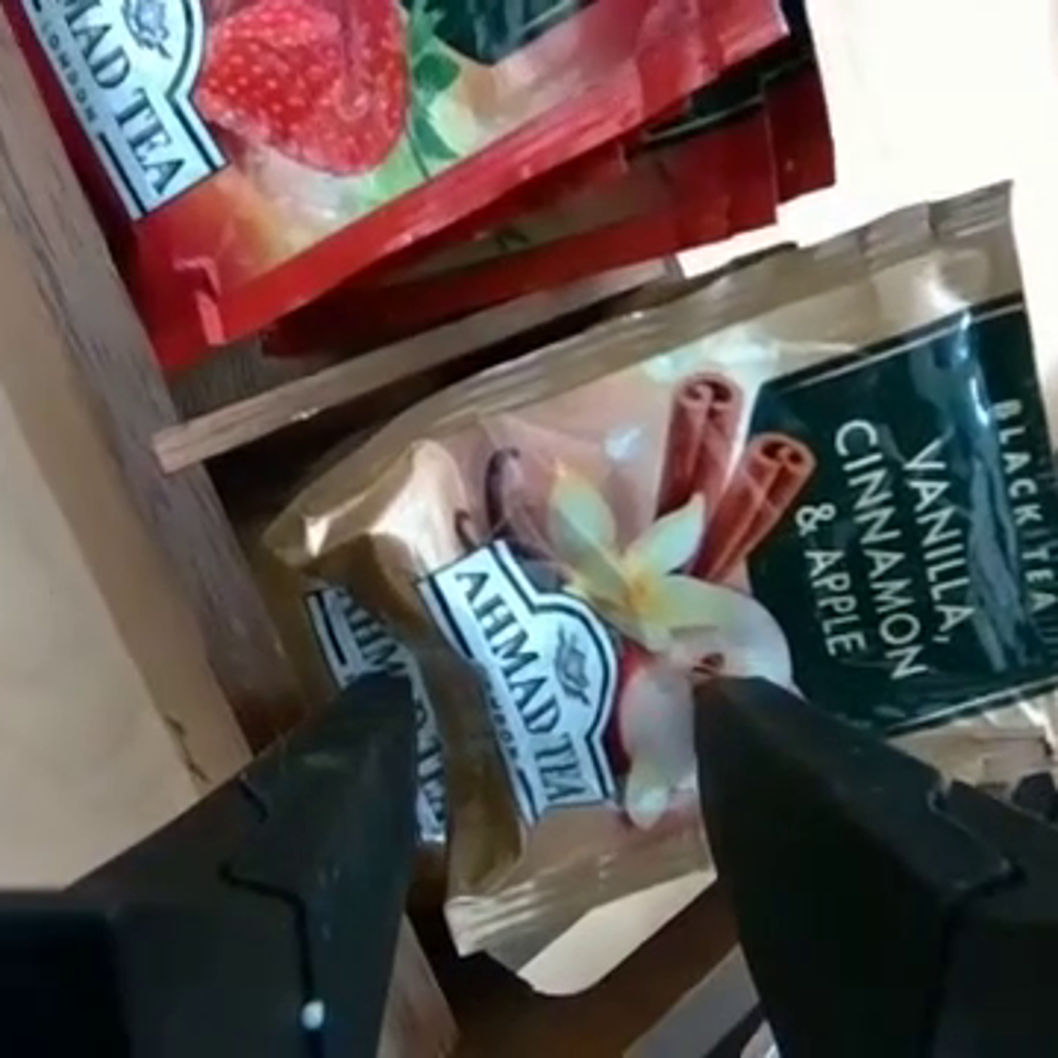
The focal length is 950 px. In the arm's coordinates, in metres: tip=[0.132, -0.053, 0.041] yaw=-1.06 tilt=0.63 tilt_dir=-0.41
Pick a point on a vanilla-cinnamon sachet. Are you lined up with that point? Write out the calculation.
Vanilla-cinnamon sachet: at (727, 574)
Spot straight below the gripper: (554, 693)
Offset right in the image ≈ 0.011 m
Offset up in the image ≈ 0.015 m
Image right, in the arm's axes = (cos(yaw), sin(yaw)) = (cos(-1.06), sin(-1.06)) = (0.489, -0.872)
Image up, in the arm's axes = (-sin(yaw), cos(yaw)) = (0.872, 0.489)
Move = offset right · image right + offset up · image up = 0.011 · (0.489, -0.872) + 0.015 · (0.872, 0.489) = (0.018, -0.002) m
New position = tip + move = (0.132, -0.053) + (0.018, -0.002) = (0.150, -0.055) m
Length of the move = √(0.018² + (-0.002)²) = 0.018 m
Lined up (within 0.02 m)? 0.018 < 0.02, so yes
